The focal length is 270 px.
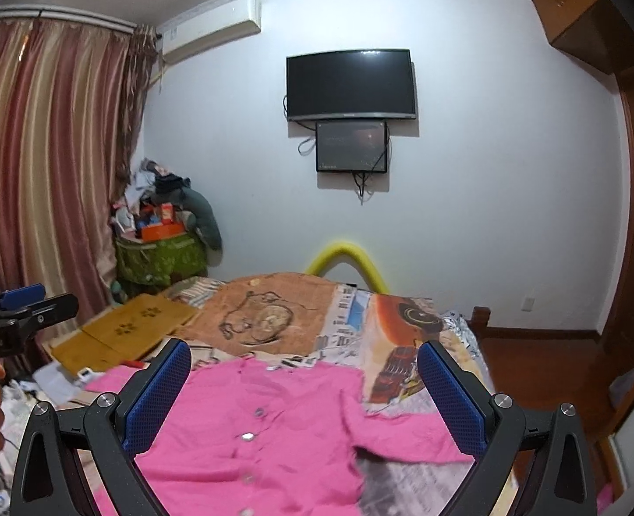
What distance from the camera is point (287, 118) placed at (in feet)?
4.706

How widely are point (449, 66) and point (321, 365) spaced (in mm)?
1658

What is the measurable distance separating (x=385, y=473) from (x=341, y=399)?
0.154 m

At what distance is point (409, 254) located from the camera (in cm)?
151.5

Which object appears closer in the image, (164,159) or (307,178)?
(307,178)

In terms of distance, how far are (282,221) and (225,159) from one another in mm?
590

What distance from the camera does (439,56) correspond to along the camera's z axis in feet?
3.733

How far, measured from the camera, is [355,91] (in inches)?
50.19

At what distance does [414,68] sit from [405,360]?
151.5 centimetres

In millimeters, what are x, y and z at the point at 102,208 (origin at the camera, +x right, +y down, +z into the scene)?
(-1527, -378, 1470)

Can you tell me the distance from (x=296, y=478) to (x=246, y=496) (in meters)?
0.069

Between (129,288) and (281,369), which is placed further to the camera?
(129,288)

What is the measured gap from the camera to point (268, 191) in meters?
1.646

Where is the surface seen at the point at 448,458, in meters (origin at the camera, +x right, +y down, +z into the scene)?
(0.186, 0.269, 0.262)

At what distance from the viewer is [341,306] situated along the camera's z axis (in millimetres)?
812

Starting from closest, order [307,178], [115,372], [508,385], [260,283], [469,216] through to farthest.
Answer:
[115,372], [260,283], [508,385], [469,216], [307,178]

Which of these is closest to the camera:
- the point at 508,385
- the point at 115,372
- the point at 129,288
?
the point at 115,372

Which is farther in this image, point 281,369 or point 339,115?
point 339,115

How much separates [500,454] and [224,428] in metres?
0.404

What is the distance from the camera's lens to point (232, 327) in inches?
29.32

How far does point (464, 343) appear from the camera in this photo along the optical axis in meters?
0.649

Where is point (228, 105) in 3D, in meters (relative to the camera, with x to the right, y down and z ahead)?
(-0.580, -1.035, 1.552)

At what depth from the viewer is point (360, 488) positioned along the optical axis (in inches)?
9.61
